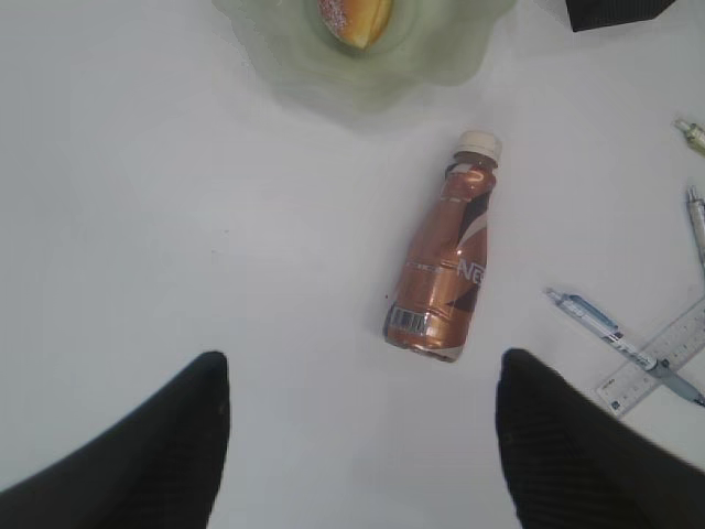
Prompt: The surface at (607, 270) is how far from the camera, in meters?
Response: approximately 0.423 meters

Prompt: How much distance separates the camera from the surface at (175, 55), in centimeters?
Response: approximately 42.8 centimeters

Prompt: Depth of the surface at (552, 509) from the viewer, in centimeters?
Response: approximately 9.1 centimeters

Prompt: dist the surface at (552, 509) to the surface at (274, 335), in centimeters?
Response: approximately 33.4 centimeters

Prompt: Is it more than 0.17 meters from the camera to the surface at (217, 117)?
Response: yep

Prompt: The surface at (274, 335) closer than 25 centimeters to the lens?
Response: nope

